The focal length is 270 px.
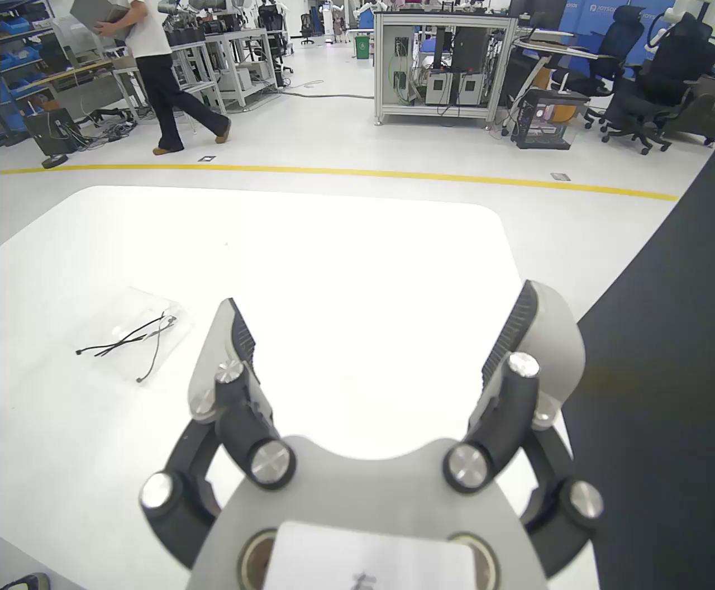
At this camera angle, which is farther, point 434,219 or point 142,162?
point 142,162

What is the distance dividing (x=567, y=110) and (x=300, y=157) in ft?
8.29

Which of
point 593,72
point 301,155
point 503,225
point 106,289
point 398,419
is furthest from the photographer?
point 593,72

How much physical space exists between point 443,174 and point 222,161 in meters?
1.95

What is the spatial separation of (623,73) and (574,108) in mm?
1084

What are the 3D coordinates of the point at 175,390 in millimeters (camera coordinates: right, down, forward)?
(-214, 120, 285)

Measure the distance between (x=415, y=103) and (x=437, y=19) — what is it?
0.77 m

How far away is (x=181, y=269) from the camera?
421 millimetres

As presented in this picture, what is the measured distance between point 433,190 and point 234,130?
246.1cm

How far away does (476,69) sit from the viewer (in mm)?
2729

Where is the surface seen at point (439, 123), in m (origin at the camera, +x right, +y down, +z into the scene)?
(0.834, -1.829, 3.034)

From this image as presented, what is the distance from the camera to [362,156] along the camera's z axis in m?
2.38

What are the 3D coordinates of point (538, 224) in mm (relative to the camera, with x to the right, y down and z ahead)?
(1077, -366, 1668)

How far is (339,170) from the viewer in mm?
2185

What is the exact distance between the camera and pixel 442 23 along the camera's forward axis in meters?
2.29

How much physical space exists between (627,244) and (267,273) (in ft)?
6.71

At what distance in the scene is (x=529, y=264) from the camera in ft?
4.67

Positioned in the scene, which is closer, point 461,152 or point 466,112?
point 461,152

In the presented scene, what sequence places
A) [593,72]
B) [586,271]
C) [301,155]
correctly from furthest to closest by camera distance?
[593,72] > [301,155] > [586,271]

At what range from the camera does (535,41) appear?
8.048 ft

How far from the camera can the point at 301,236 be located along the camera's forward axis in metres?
0.48

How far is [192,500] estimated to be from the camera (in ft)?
0.21
